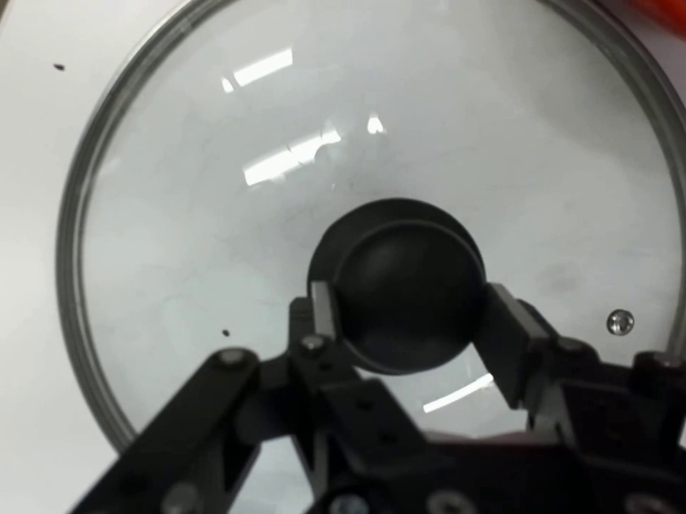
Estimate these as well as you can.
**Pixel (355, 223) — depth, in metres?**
The depth is 0.161 m.

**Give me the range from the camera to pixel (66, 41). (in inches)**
Somewhere near 7.5 in.

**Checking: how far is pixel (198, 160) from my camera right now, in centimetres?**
19.6 cm, roughly.

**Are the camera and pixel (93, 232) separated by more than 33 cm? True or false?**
False

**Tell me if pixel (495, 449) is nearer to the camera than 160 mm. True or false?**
True

